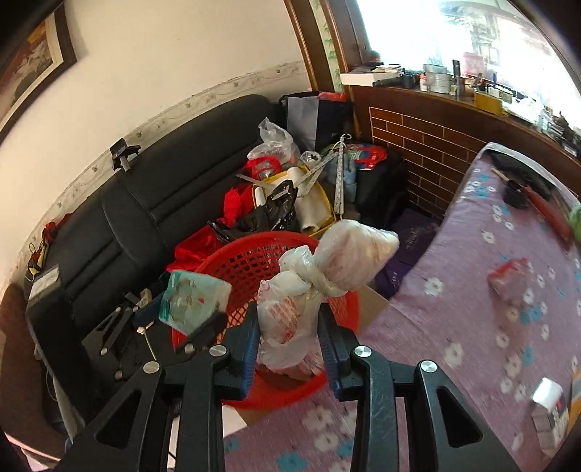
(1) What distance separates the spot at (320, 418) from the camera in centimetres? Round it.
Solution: 16 centimetres
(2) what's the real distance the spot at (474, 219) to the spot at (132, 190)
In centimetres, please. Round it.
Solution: 113 centimetres
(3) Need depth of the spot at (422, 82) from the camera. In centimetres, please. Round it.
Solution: 53 centimetres
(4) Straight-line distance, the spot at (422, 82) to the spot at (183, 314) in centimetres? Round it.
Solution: 97 centimetres
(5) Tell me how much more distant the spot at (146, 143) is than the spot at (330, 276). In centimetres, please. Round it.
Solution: 78 centimetres
